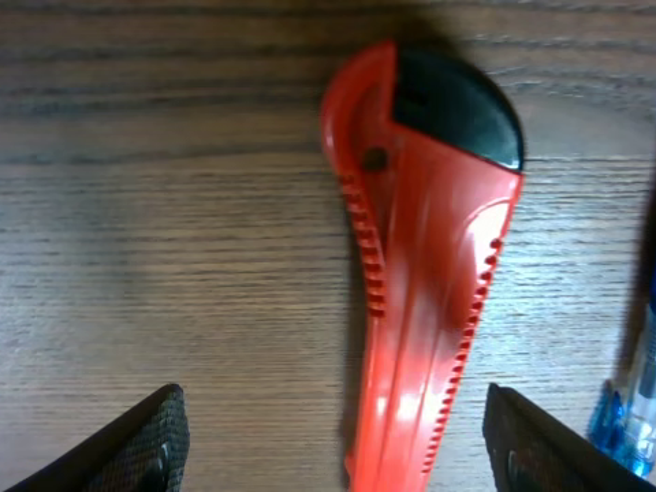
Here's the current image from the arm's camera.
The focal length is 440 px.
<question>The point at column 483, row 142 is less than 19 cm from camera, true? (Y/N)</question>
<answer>Y</answer>
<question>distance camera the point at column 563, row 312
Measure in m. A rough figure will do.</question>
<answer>I'd say 0.11 m.</answer>
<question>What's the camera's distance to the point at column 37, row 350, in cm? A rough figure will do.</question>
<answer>Close to 12 cm.</answer>
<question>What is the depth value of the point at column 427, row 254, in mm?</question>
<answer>It's about 89 mm away.</answer>
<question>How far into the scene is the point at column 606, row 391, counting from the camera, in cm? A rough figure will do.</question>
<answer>It's roughly 13 cm from the lens.</answer>
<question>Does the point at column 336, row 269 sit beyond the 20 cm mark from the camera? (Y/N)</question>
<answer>N</answer>
